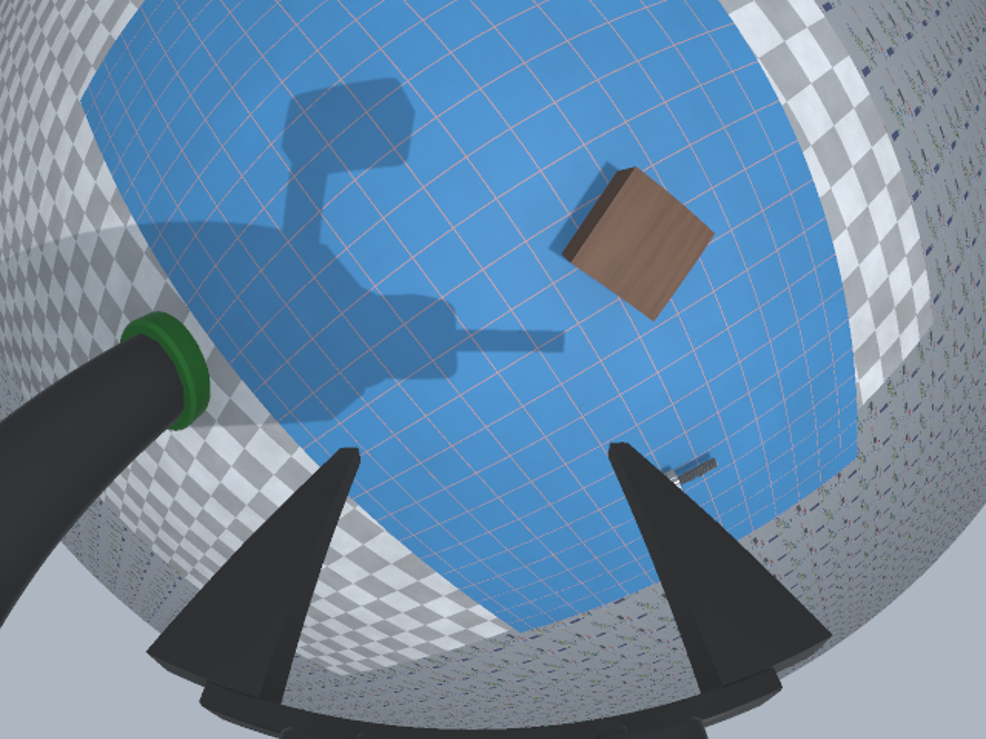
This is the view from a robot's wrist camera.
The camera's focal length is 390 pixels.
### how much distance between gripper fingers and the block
About 4.4 in.

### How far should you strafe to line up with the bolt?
Right 5.5 in.

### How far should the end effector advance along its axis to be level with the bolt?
About 3.0 in.

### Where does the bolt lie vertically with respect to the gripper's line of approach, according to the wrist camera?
Down 3.3 in.

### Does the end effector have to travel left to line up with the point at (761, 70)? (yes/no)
No.

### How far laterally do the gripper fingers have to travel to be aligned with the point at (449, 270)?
Left 0.7 in.

